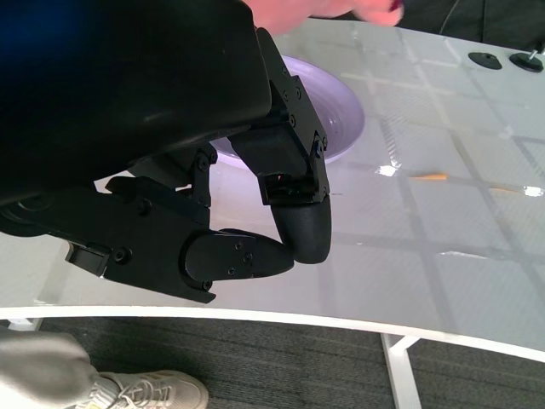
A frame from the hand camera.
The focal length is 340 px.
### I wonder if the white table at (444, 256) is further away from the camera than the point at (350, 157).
no

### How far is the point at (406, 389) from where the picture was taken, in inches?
The point at (406, 389) sits about 34.4 inches away.

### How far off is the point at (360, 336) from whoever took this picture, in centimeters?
Around 97.0 centimeters.

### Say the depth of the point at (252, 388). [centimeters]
83.7 centimeters, roughly.

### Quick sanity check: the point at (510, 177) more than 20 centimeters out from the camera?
yes

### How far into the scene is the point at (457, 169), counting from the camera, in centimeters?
That's 35.8 centimeters.

